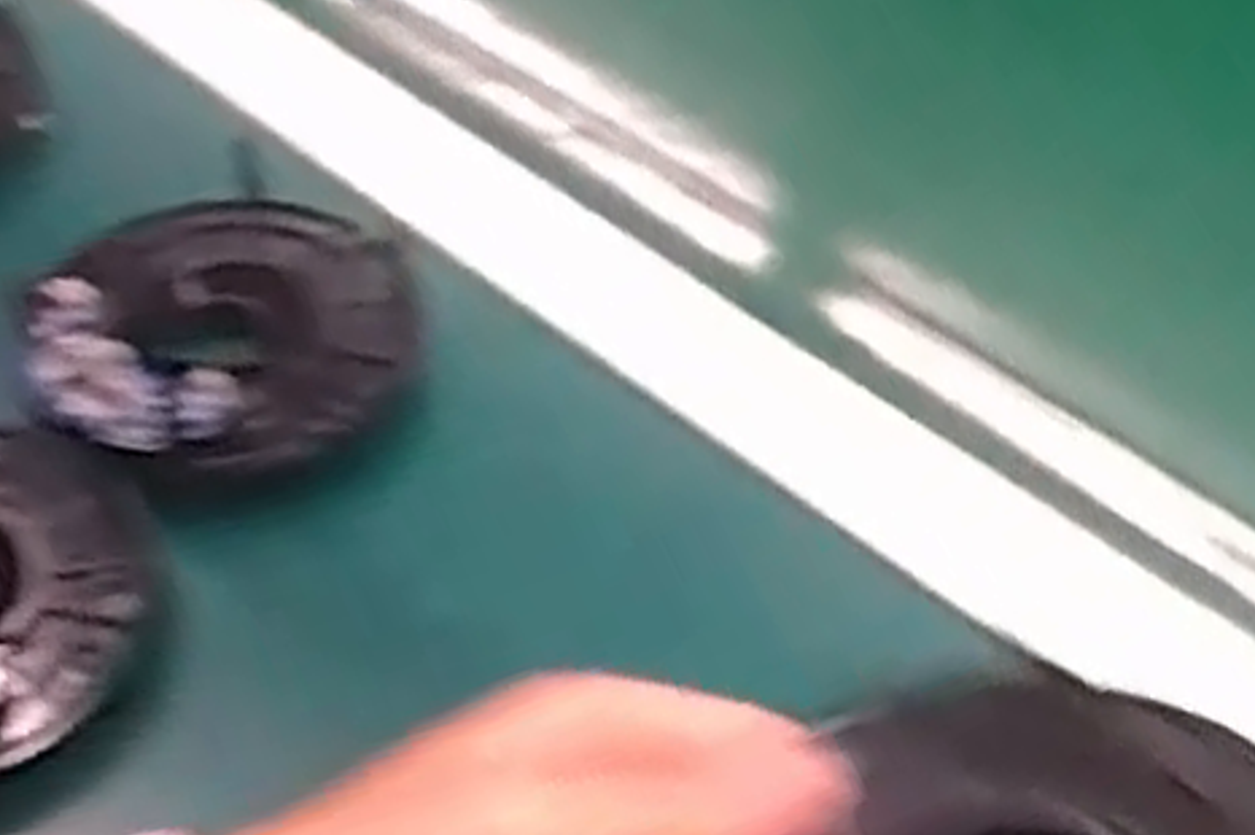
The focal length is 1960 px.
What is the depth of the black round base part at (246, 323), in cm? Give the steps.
Edge pixels: (22, 338), (422, 338)
Real size ≈ 10.3 cm
Apparent size = 422 − 22 = 400 px
Distance = focal length × real size / apparent size = 1960 × 10.3 / 400 = 50.5 cm
